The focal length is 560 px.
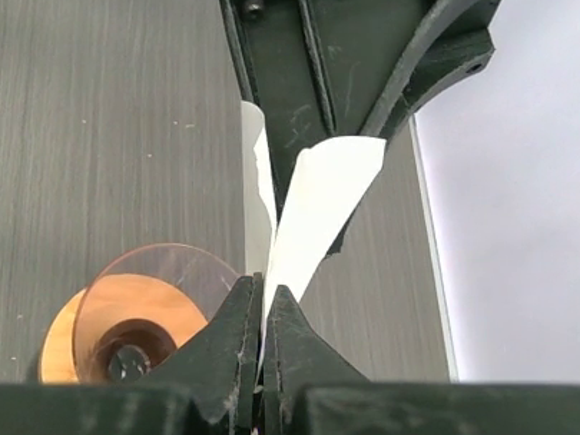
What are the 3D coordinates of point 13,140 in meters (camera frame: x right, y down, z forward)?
(-0.255, -0.071, 0.508)

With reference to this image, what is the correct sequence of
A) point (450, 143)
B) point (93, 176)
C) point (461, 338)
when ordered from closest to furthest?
point (93, 176) → point (461, 338) → point (450, 143)

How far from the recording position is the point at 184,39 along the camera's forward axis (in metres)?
0.667

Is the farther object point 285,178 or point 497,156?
point 497,156

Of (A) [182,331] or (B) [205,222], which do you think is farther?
(B) [205,222]

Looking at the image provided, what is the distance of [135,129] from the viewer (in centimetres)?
58.5

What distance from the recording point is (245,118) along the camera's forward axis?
171 mm

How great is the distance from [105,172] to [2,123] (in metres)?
0.102

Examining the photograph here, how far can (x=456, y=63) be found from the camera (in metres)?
0.233

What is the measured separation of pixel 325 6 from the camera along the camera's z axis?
173mm

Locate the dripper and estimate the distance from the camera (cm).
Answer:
(135,321), 37.1 cm

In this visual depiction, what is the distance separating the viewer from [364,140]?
0.167 meters

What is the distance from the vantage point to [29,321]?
46.3 centimetres

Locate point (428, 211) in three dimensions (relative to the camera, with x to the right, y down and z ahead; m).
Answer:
(0.202, -0.009, 0.824)

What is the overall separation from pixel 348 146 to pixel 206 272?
0.685ft

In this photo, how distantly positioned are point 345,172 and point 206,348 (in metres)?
0.085

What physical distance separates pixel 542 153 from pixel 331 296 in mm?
324

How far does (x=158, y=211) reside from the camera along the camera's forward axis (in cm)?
56.9

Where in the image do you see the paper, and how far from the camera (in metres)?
[321, 199], 0.164 metres
